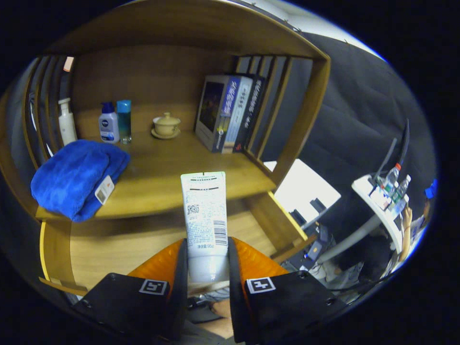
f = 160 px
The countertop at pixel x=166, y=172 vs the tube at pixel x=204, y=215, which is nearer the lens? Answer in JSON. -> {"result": "tube"}
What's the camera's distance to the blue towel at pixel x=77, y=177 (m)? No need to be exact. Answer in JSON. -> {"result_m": 0.20}
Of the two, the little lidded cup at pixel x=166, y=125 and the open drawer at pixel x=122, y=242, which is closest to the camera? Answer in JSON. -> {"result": "open drawer"}
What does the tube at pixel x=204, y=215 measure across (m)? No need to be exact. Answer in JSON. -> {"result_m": 0.03}
